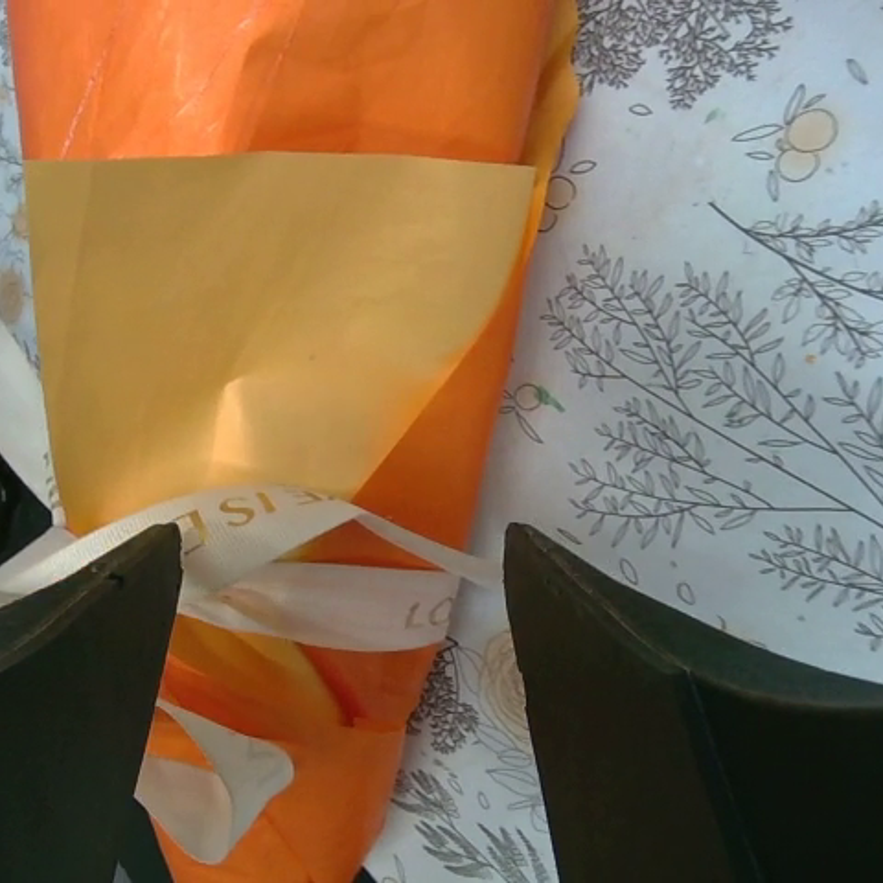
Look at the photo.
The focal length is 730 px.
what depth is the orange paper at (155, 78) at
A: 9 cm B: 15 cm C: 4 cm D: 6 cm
B
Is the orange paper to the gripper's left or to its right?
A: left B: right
A
